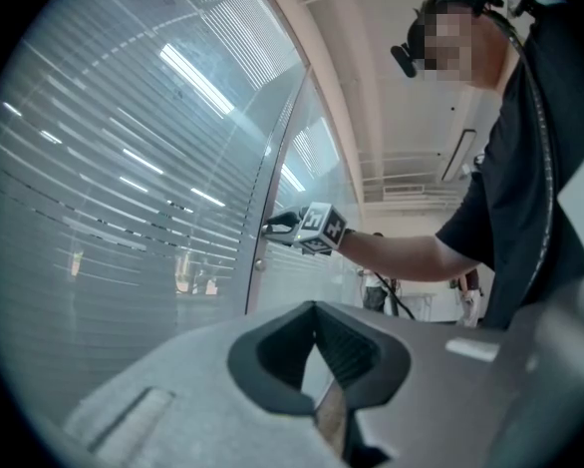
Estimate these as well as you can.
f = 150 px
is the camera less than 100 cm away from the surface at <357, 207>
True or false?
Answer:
false
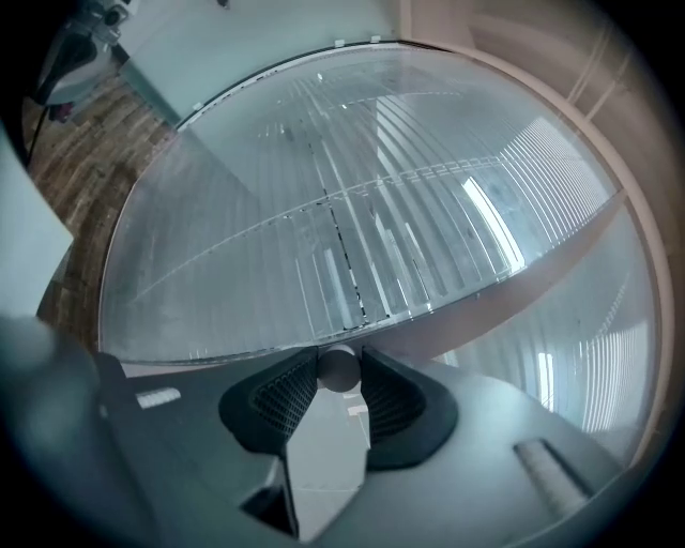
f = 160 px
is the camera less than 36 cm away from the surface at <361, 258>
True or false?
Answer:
true
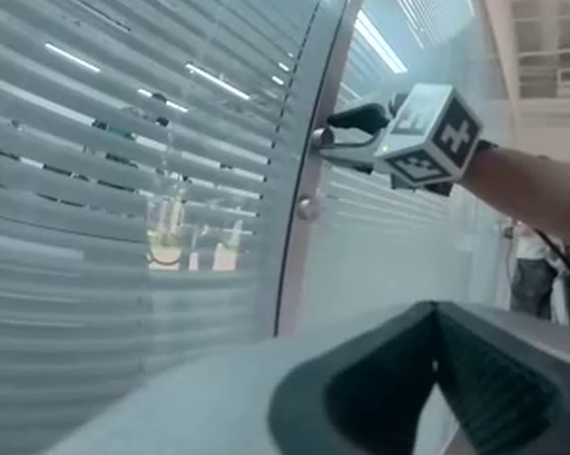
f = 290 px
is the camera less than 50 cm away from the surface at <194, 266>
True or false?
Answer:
true
